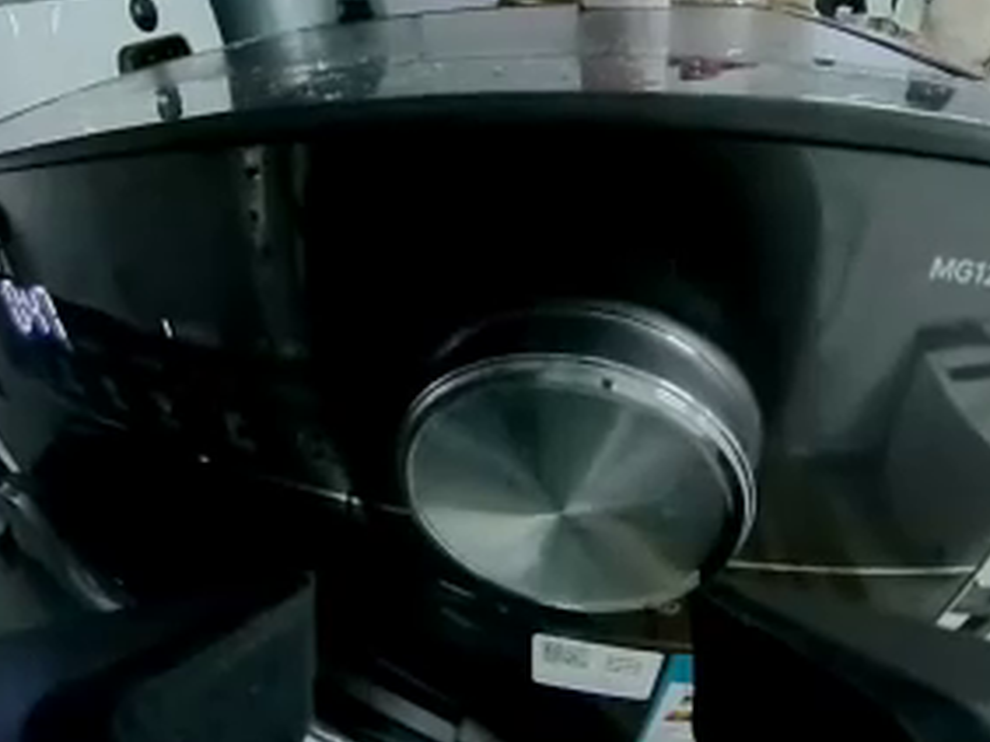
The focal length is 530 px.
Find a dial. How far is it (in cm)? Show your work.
Pixel: (578, 456)
Edge pixels: (404, 458), (750, 458)
Size in pixels = 750 - 404 = 346 px
Actual size ~ 5.7 cm
Distance from the camera = focal length * actual size / size in pixels = 530 * 5.7 / 346 = 8.7 cm
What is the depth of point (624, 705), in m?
0.152
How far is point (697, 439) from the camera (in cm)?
7.4
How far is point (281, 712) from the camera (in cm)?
6.8
